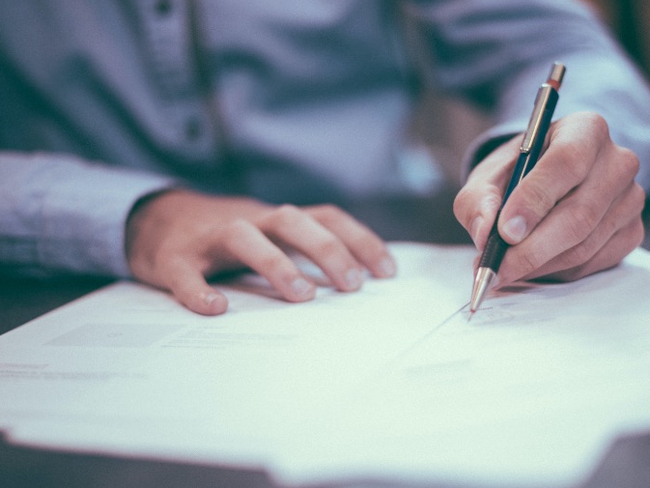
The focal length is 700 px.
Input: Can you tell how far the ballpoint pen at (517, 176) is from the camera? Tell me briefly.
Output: Estimated at 0.340 m.
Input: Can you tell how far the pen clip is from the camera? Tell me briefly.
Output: Estimated at 0.353 m.
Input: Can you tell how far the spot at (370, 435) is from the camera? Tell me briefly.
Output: Estimated at 0.229 m.
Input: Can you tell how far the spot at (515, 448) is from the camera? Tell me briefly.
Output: Estimated at 0.218 m.
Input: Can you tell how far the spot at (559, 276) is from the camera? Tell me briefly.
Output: Estimated at 0.356 m.
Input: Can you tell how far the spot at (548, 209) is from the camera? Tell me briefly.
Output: Estimated at 0.325 m.
